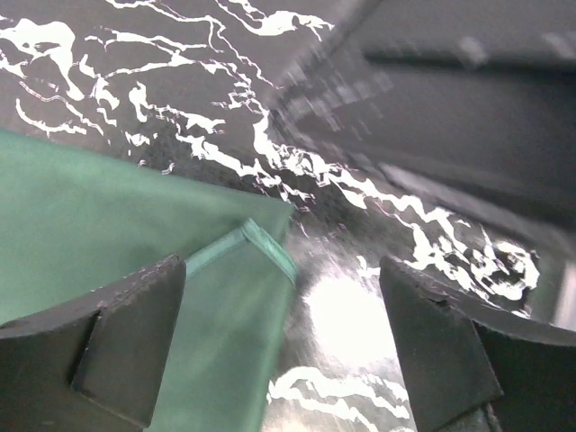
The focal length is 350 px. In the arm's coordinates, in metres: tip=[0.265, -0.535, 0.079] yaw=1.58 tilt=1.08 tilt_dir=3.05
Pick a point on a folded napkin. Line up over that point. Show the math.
Folded napkin: at (90, 216)
Where the gripper would land: (266, 272)
Offset right in the picture: about -0.100 m
Offset up in the picture: about 0.029 m
Picture right, in the arm's axes = (cos(yaw), sin(yaw)) = (cos(1.58), sin(1.58)) = (-0.009, 1.000)
Picture up, in the arm's axes = (-sin(yaw), cos(yaw)) = (-1.000, -0.009)
Move = offset right * picture right + offset up * picture up = -0.100 * (-0.009, 1.000) + 0.029 * (-1.000, -0.009) = (-0.028, -0.100) m
New position = tip + move = (0.265, -0.535) + (-0.028, -0.100) = (0.237, -0.635) m
Distance to move = sqrt((-0.028)^2 + (-0.100)^2) = 0.104 m
Lined up before moving (within 0.02 m)? 0.104 >= 0.02, so no
